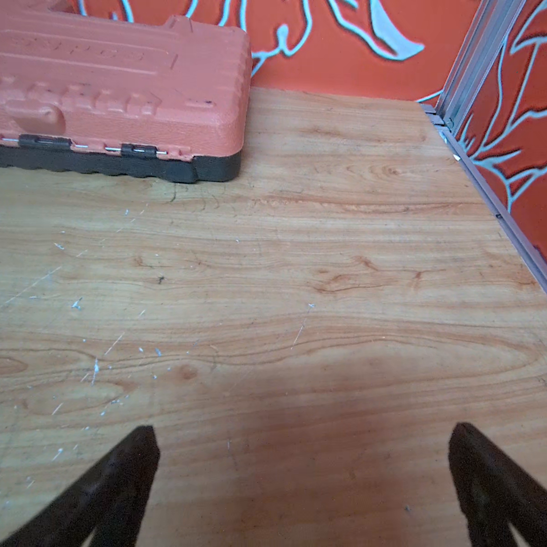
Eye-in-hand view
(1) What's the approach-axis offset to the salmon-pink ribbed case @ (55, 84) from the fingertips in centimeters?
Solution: 17.7 cm
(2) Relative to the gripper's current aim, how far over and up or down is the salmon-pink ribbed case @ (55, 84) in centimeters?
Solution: left 17.4 cm; up 9.9 cm
